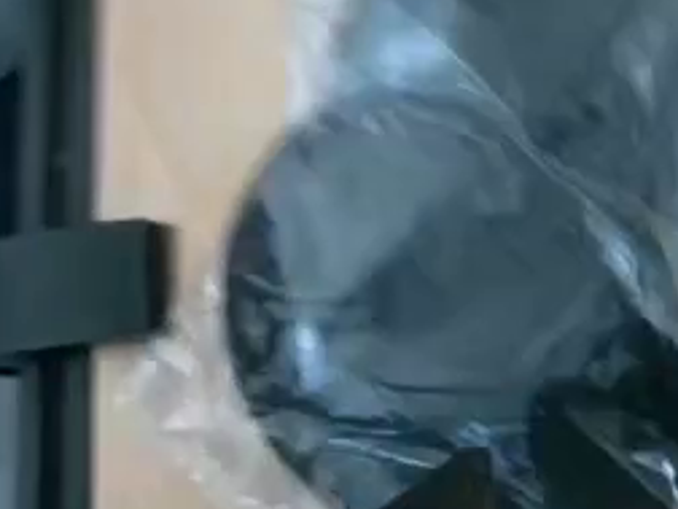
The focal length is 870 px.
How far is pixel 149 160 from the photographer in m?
0.199

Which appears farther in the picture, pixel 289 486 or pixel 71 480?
pixel 71 480

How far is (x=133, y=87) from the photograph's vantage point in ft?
0.672

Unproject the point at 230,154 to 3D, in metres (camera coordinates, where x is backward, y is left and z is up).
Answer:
(-0.191, 0.021, 0.020)

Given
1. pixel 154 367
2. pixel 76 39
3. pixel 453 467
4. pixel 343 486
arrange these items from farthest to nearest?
pixel 76 39 → pixel 154 367 → pixel 343 486 → pixel 453 467

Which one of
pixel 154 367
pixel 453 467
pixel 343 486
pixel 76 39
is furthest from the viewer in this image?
pixel 76 39

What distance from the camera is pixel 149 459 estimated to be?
7.26 inches

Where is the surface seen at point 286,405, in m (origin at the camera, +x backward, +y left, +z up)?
(-0.162, 0.009, -0.027)

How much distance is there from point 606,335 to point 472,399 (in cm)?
2.6

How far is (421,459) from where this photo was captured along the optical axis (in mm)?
149

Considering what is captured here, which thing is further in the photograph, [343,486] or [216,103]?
[216,103]

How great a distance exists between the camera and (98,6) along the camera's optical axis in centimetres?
21.3

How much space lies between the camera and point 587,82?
15.2 centimetres

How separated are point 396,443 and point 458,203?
0.142 ft

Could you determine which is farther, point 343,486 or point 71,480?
point 71,480

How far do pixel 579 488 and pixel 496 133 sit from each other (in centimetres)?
6.4

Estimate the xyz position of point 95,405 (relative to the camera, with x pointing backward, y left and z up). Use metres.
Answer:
(-0.192, 0.048, -0.031)

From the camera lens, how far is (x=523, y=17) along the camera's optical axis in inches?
6.32

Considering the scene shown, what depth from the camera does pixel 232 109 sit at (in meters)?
0.193

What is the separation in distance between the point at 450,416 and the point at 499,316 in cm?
1.9

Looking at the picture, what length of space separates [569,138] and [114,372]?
10.4cm

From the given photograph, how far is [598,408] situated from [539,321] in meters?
0.018

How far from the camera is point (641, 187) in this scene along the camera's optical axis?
0.473 feet
